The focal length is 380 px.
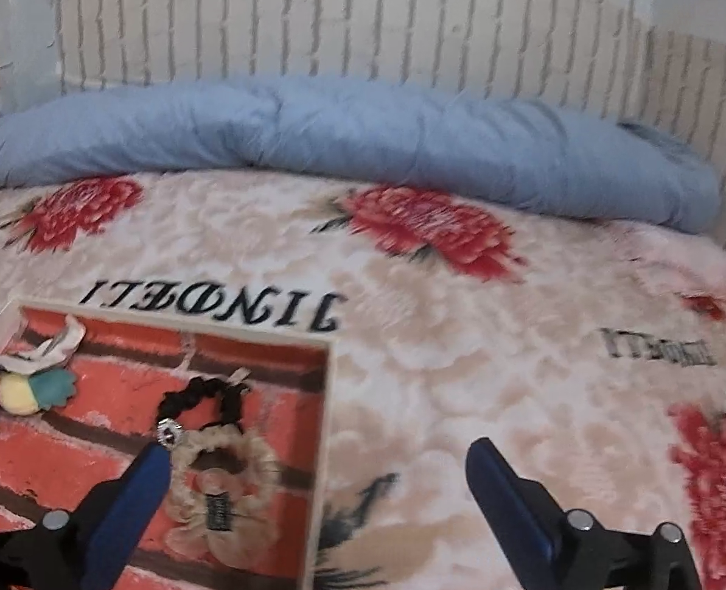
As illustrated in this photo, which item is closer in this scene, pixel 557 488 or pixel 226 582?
pixel 226 582

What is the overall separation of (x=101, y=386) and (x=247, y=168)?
0.483 m

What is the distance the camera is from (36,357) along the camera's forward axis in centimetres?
21.6

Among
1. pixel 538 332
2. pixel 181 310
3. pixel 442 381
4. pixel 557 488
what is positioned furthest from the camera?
pixel 538 332

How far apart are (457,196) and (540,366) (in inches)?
15.40

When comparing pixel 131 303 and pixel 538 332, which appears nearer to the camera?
pixel 131 303

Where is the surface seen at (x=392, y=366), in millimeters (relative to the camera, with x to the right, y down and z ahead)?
(25, 59, 308)

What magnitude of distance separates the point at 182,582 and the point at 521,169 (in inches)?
27.84

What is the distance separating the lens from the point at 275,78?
68.9 centimetres

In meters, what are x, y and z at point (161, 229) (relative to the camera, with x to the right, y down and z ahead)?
(-0.261, -0.093, 0.438)

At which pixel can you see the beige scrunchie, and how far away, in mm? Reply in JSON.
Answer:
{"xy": [223, 482], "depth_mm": 191}

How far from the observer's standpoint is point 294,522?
0.193m

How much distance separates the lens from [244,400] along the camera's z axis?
0.258 meters

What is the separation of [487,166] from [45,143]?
869mm

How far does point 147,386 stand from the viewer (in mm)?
250

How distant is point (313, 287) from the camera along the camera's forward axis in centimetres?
37.7

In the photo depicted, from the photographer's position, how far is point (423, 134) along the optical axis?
603mm

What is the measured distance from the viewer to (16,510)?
0.451 ft
